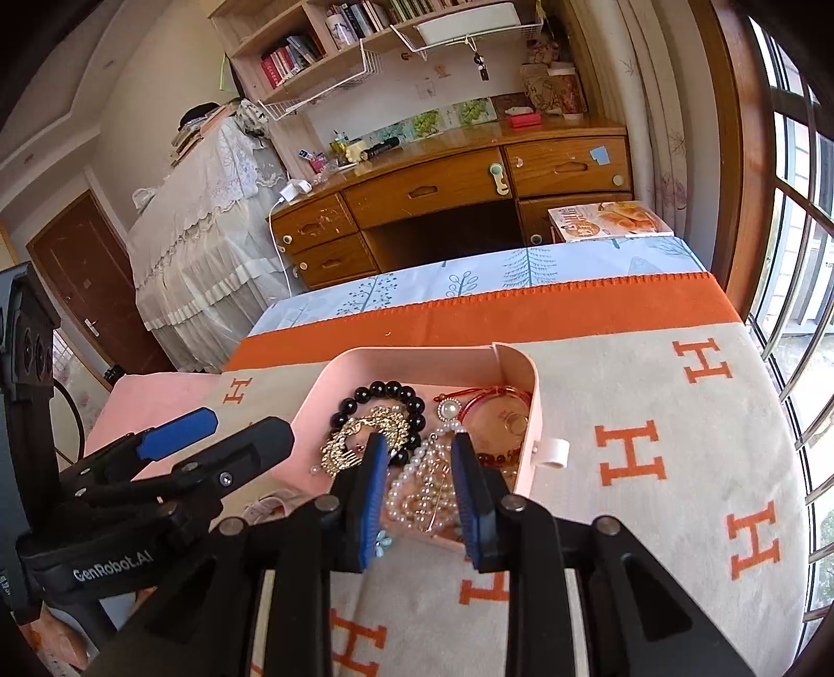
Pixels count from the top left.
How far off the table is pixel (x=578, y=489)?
about 0.0 centimetres

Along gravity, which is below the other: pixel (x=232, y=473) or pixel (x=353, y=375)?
pixel (x=353, y=375)

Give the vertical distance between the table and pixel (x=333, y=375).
about 3.6 centimetres

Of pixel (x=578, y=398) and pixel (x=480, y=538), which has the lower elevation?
pixel (x=578, y=398)

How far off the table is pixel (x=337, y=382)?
about 3.0 centimetres

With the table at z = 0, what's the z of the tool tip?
about 9.1 centimetres

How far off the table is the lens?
about 20.1 centimetres

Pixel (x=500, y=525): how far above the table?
about 11.6 centimetres

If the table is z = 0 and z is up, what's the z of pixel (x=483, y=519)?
about 12.0 centimetres

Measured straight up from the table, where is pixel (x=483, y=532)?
about 12.0 centimetres

